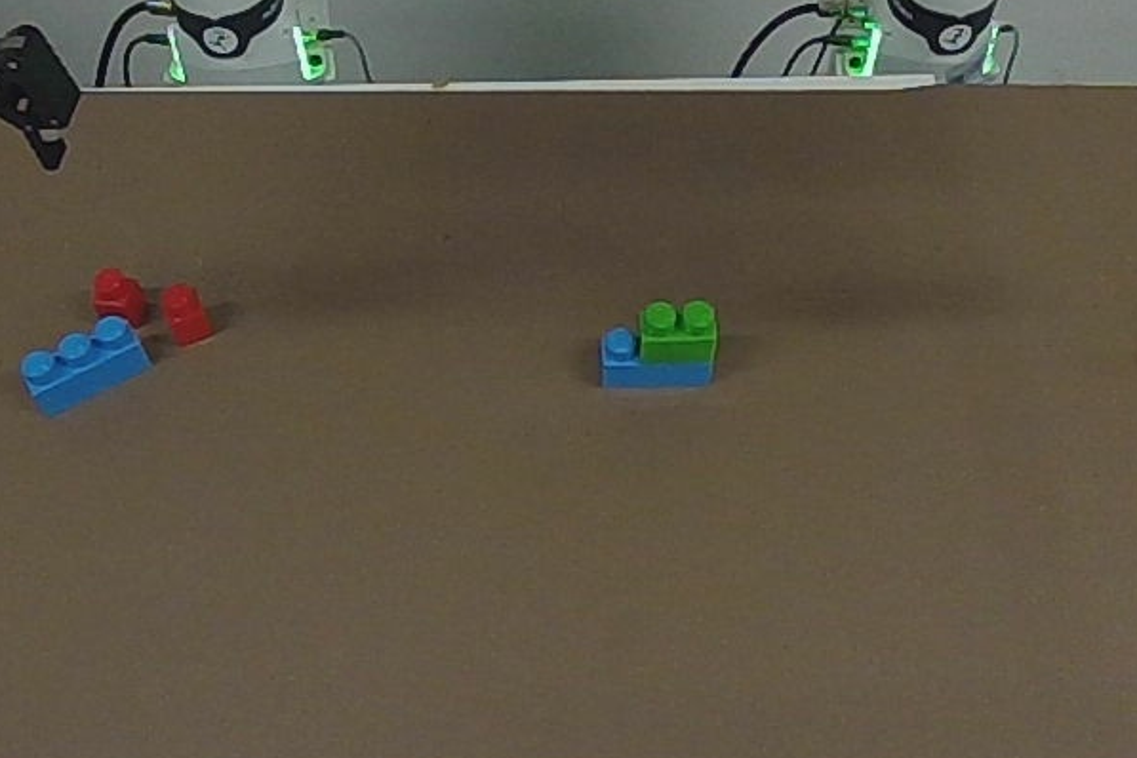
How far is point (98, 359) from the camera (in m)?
0.996
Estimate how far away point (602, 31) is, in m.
2.011
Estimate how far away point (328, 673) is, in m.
0.877
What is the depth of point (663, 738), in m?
0.855
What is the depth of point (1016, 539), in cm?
94.8
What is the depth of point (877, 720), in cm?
86.5
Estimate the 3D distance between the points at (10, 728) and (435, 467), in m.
0.362
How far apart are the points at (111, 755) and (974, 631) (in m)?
0.648
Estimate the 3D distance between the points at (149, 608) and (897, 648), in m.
0.578
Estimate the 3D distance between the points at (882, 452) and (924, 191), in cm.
30.8
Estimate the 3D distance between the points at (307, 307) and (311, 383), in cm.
8.4
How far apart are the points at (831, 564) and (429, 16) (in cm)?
132.1
